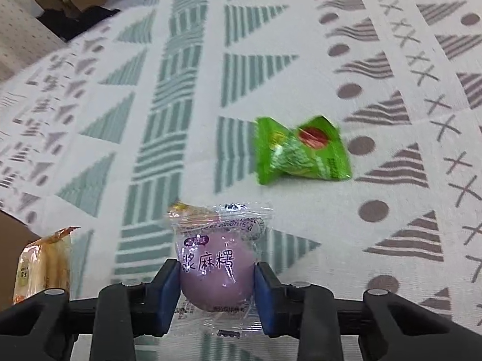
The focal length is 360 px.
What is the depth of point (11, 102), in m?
0.566
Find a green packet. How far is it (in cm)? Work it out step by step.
Location: (303, 152)
Opposite edges: (254, 151), (344, 146)
Span in the image = sqrt((344 - 254)^2 + (151 - 146)^2) = 90 px
Real span: about 5.8 cm
Distance from the camera = focal length * real span / span in the image = 360 * 5.8 / 90 = 23.2 cm
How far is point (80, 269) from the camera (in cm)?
27.2
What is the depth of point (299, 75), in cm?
26.9
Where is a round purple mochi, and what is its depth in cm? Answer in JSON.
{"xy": [215, 269], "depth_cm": 12.9}
